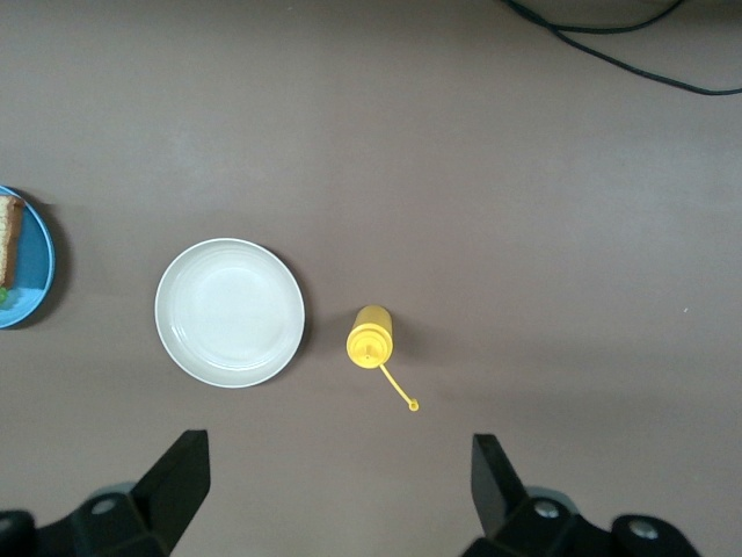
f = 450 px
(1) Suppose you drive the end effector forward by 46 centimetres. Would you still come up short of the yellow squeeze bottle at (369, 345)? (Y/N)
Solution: N
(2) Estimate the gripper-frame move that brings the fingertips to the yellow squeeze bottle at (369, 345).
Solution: right 0.9 centimetres, down 3.7 centimetres, forward 28.0 centimetres
